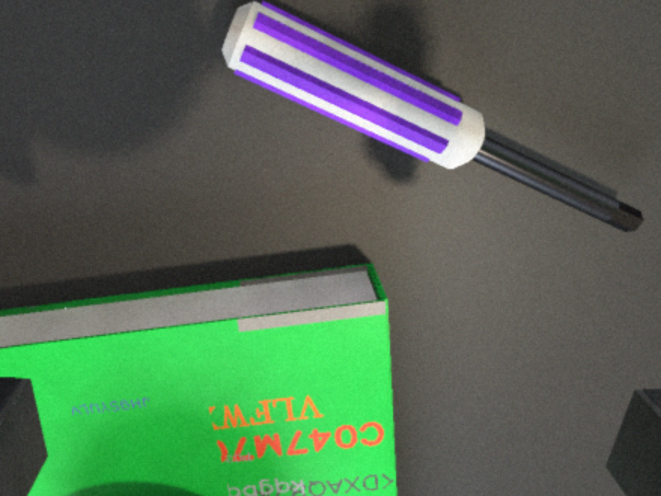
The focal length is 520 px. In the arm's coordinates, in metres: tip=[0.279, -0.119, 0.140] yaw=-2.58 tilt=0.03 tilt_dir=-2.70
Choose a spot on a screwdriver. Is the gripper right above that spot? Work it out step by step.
Screwdriver: at (390, 104)
Spot straight below the gripper: (299, 235)
Gap right in the image ≈ 0.020 m
Gap up in the image ≈ 0.044 m
Image right, in the arm's axes = (cos(yaw), sin(yaw)) = (cos(-2.58), sin(-2.58)) = (-0.846, -0.533)
Image up, in the arm's axes = (-sin(yaw), cos(yaw)) = (0.533, -0.846)
Move = gap right · image right + gap up · image up = 0.020 · (-0.846, -0.533) + 0.044 · (0.533, -0.846) = (0.007, -0.048) m
New position = tip + move = (0.279, -0.119) + (0.007, -0.048) = (0.286, -0.167) m
Length of the move = √(0.007² + (-0.048)²) = 0.049 m
Lined up (within 0.02 m)? 0.049 ≥ 0.02, so no
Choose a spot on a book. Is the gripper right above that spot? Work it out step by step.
Book: at (205, 401)
Spot straight below the gripper: (299, 235)
Gap right in the image ≈ -0.029 m
Gap up in the image ≈ -0.047 m
Image right, in the arm's axes = (cos(yaw), sin(yaw)) = (cos(-2.58), sin(-2.58)) = (-0.846, -0.533)
Image up, in the arm's axes = (-sin(yaw), cos(yaw)) = (0.533, -0.846)
Move = gap right · image right + gap up · image up = -0.029 · (-0.846, -0.533) + (-0.047) · (0.533, -0.846) = (-0.001, 0.055) m
New position = tip + move = (0.279, -0.119) + (-0.001, 0.055) = (0.278, -0.064) m
Length of the move = √((-0.001)² + 0.055²) = 0.055 m
Lined up (within 0.02 m)? 0.055 ≥ 0.02, so no
